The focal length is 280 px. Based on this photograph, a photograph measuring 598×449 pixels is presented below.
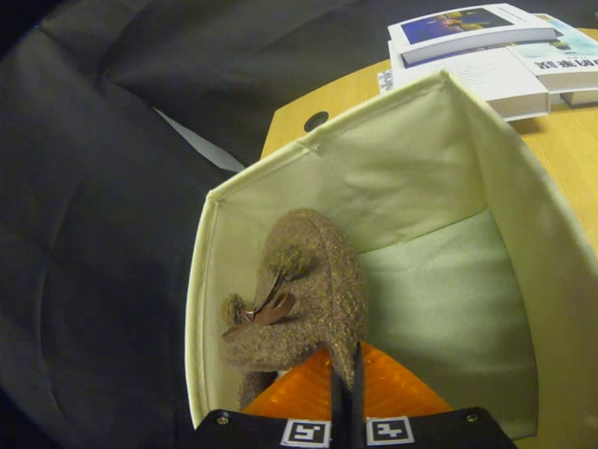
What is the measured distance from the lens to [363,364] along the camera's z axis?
102mm

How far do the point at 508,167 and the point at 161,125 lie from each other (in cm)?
82.3

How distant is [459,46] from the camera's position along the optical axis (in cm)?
23.1

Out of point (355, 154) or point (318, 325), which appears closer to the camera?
point (318, 325)

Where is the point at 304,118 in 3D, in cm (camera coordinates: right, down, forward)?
(0.5, -25.3, 54.0)

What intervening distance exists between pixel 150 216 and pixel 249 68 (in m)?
0.479

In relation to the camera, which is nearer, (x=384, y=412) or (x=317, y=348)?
(x=384, y=412)

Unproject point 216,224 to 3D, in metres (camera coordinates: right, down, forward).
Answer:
(-0.059, 0.000, 0.192)

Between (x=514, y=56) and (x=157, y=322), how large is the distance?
88.4cm

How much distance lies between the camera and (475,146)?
0.455ft

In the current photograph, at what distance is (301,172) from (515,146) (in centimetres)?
13.0

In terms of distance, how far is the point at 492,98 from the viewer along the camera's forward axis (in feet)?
0.619

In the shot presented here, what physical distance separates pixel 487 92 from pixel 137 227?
0.731 m

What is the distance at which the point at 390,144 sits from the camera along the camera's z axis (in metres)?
0.154

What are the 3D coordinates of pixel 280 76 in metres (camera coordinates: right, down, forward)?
(-0.062, -0.413, 0.587)

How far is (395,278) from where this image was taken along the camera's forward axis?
0.233 meters

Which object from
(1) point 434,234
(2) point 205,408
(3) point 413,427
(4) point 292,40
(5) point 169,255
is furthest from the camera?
(5) point 169,255

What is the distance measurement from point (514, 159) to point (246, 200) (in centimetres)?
17.3

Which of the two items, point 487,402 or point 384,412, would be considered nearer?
point 384,412

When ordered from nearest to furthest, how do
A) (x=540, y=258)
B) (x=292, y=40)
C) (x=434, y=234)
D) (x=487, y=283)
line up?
(x=540, y=258) → (x=487, y=283) → (x=434, y=234) → (x=292, y=40)

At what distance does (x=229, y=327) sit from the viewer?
15.5 cm

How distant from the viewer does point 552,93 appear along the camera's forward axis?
0.535 ft

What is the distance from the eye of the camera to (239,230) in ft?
0.667
